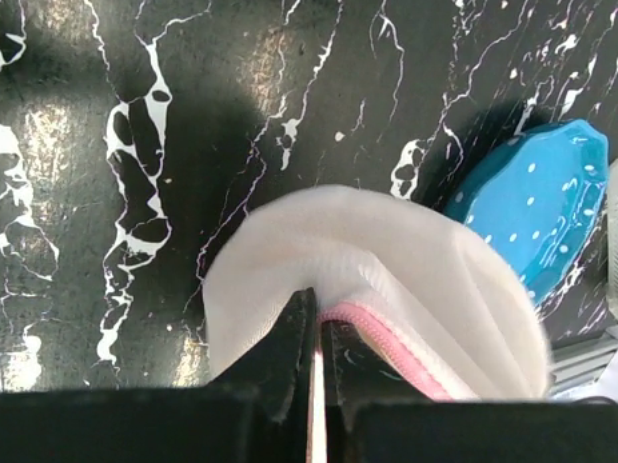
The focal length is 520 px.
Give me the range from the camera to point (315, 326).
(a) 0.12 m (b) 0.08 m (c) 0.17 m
(a) 0.12 m
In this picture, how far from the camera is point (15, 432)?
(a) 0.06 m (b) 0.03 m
(b) 0.03 m
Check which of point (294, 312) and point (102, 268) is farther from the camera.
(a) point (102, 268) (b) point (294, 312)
(a) point (102, 268)
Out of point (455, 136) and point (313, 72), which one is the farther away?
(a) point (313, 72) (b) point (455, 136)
(b) point (455, 136)
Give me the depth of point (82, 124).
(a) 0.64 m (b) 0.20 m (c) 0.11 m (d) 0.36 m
(b) 0.20 m
